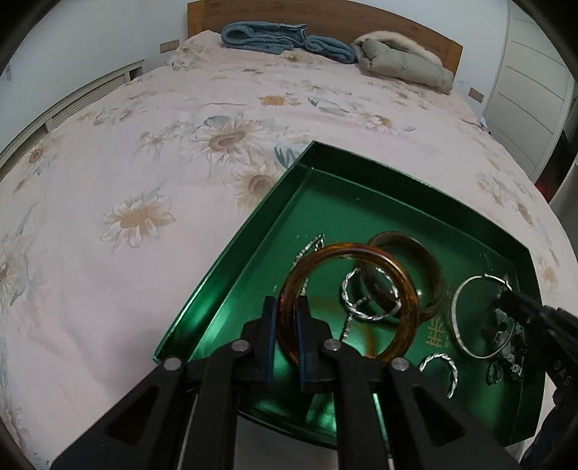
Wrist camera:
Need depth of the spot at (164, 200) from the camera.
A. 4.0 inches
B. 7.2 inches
B. 7.2 inches

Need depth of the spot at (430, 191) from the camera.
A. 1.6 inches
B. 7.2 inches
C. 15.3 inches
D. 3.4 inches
B. 7.2 inches

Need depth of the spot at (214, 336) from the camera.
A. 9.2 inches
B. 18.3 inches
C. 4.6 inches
C. 4.6 inches

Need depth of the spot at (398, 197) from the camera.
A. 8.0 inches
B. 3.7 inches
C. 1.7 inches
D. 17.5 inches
A. 8.0 inches

